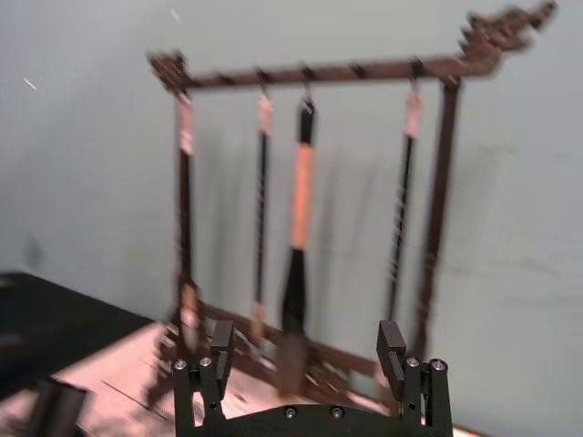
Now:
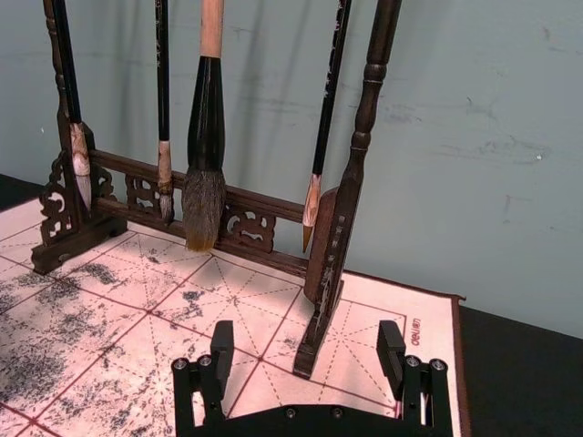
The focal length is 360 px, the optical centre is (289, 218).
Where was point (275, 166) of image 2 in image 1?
[348, 309]
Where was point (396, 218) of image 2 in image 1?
[469, 362]
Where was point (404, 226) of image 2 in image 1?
[478, 370]
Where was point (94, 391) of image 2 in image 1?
out of view
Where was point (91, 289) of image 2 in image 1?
hidden
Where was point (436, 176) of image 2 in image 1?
[504, 322]
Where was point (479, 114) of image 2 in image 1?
[536, 267]
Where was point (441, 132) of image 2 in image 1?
[501, 283]
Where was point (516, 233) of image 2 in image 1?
out of view
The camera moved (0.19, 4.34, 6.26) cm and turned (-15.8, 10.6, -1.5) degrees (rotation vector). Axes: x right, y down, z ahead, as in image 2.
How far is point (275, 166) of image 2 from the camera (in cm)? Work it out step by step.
Same point in image 1: (348, 309)
Lens distortion: small
Without the rotation = (348, 309) rotated by (15.8, -10.6, 1.5) degrees = (279, 208)
Disparity in y = 208 − 166 = 42 px
Pixels from centre = 208 − 218 = -10 px
Depth = (focal length × move down − pixels from centre × move ahead) / disparity = (360 × 4.34 − (-10) × 6.26) / 42 = (1562.4 − (-62.6)) / 42 = 1625 / 42 = 38.7 cm
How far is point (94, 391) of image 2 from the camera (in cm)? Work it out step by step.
Same point in image 1: out of view, so can't triangulate
Depth ≈ 23.1 cm
